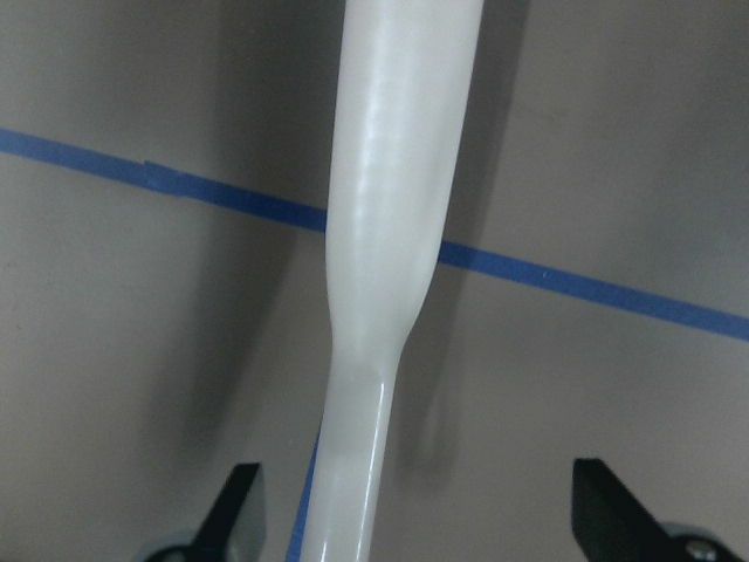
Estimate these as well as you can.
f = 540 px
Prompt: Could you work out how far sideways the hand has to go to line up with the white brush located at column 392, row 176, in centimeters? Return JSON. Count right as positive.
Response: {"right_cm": -0.7}

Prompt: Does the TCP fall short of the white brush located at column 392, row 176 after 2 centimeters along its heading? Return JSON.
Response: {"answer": false}

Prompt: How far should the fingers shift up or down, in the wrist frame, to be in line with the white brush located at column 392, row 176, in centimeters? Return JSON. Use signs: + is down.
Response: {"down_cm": -9.0}

